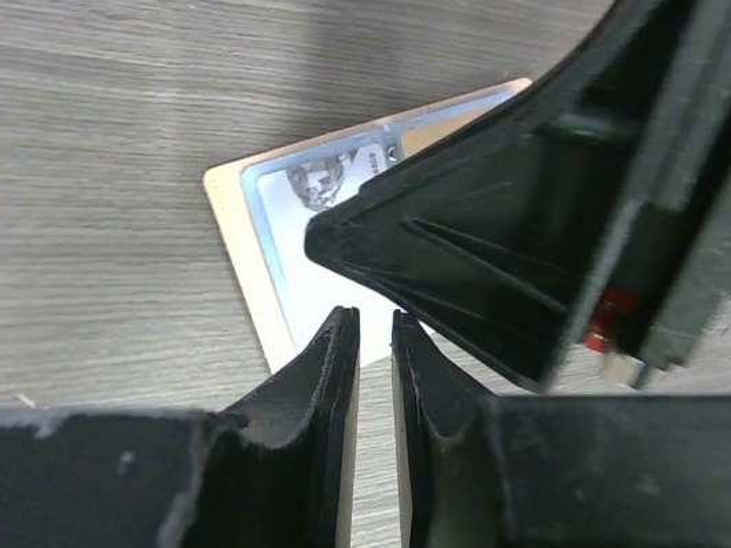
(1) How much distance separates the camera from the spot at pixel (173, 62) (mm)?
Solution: approximately 196 mm
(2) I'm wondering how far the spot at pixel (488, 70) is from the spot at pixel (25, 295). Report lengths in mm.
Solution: approximately 210 mm
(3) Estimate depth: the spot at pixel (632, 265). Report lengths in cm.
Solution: approximately 12.4 cm
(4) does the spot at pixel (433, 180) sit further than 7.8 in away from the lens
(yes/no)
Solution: no
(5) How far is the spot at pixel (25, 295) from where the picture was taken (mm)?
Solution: approximately 194 mm
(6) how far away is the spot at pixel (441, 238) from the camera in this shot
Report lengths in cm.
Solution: approximately 13.7 cm
